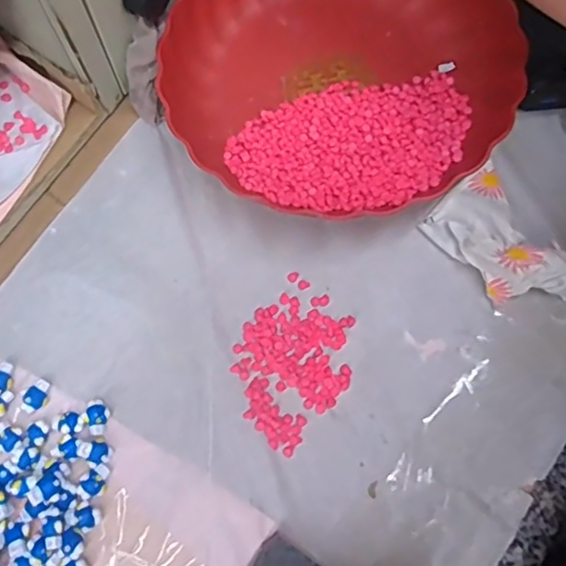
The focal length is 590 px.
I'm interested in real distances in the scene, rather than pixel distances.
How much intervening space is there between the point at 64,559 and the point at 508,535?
263mm

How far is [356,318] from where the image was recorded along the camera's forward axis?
405 millimetres

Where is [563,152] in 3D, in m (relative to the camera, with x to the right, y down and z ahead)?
(0.199, -0.095, 0.445)

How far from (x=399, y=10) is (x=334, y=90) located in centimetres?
8.7

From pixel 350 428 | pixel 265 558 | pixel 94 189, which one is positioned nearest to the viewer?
pixel 265 558

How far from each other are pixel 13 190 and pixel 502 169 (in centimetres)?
34.3

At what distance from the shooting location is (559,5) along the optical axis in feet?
1.049

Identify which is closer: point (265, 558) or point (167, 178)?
point (265, 558)

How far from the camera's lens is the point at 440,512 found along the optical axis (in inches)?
14.93

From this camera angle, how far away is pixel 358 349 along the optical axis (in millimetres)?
400

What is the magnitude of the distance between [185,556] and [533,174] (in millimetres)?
346

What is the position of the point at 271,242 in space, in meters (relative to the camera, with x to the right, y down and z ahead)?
(-0.009, -0.029, 0.422)

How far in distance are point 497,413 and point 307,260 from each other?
152 mm

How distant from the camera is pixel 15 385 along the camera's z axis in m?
0.384

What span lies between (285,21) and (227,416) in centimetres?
31.4

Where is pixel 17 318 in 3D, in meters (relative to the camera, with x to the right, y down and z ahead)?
(-0.187, 0.025, 0.403)

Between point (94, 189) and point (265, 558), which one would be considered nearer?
point (265, 558)

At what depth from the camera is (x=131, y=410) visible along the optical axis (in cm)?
38.7

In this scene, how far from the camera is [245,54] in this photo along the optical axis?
465 millimetres

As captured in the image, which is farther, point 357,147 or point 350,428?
point 357,147

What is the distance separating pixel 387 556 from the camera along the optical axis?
0.371 metres

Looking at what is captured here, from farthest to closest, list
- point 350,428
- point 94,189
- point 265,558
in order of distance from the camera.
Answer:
point 94,189
point 350,428
point 265,558

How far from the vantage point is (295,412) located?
0.389m
